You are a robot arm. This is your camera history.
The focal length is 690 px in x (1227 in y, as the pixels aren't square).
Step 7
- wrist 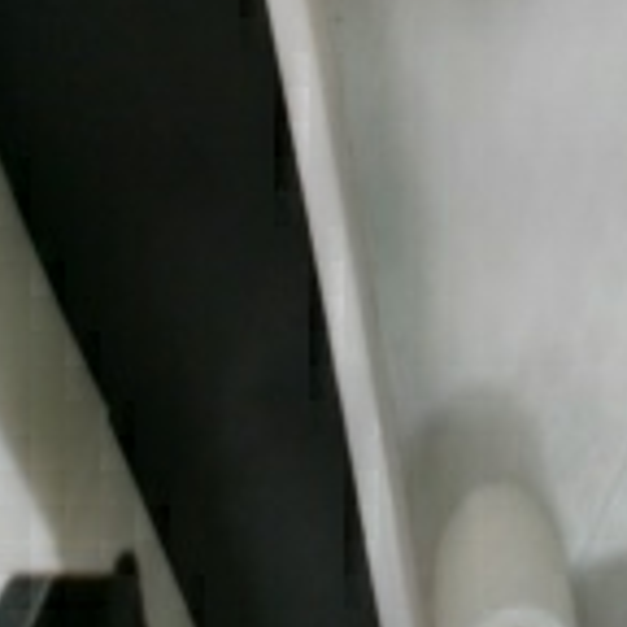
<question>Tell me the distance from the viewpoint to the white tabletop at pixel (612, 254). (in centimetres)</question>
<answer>15.2</answer>
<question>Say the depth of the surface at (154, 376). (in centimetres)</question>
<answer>17.4</answer>
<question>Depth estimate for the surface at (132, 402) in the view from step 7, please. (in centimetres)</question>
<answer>17.6</answer>
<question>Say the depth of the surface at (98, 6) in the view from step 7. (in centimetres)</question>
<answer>15.2</answer>
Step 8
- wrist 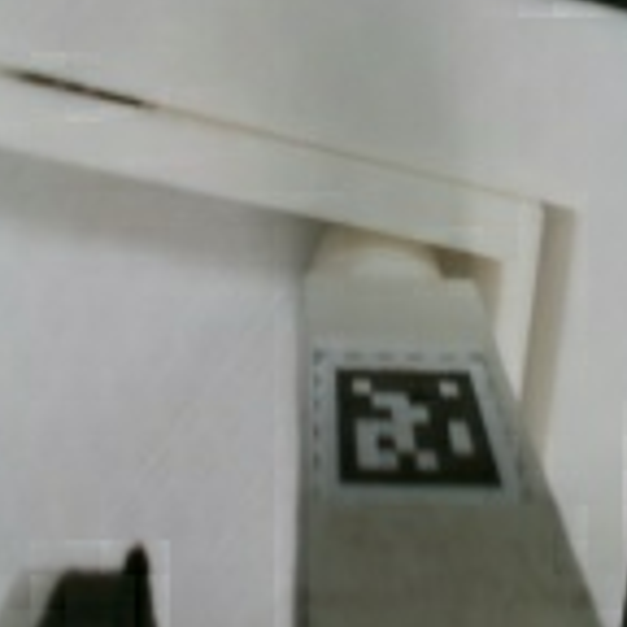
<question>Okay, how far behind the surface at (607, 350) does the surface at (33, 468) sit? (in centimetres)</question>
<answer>3.2</answer>
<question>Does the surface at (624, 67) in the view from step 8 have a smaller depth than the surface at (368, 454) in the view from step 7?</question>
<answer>yes</answer>
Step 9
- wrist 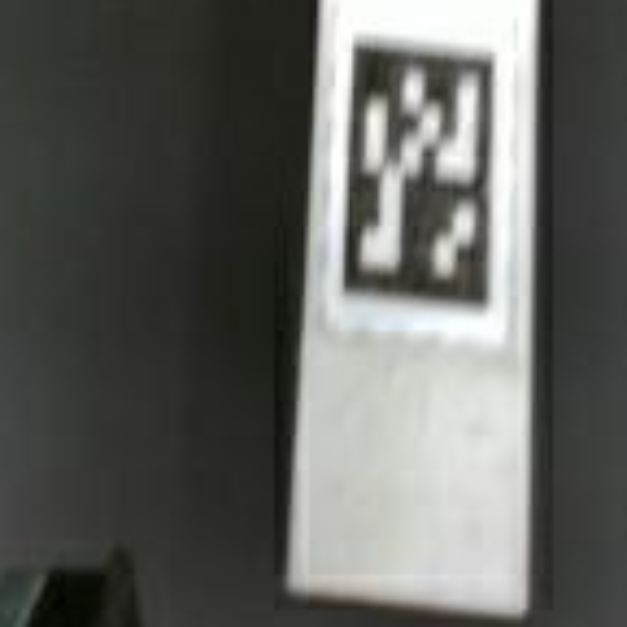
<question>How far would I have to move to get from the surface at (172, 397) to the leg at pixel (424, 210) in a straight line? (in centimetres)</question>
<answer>5.4</answer>
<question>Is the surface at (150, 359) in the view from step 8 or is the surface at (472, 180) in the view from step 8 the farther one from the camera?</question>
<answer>surface at (150, 359) in the view from step 8</answer>
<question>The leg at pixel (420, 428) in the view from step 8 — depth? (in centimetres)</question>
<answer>9.0</answer>
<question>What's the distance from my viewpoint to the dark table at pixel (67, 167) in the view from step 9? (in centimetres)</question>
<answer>13.1</answer>
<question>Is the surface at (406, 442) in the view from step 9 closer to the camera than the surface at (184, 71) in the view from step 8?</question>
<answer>yes</answer>
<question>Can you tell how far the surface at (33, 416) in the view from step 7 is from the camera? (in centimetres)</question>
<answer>15.4</answer>
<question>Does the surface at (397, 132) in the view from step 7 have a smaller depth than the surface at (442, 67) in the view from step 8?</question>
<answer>no</answer>
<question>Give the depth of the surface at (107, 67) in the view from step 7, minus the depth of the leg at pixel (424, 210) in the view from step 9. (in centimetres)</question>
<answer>6.2</answer>
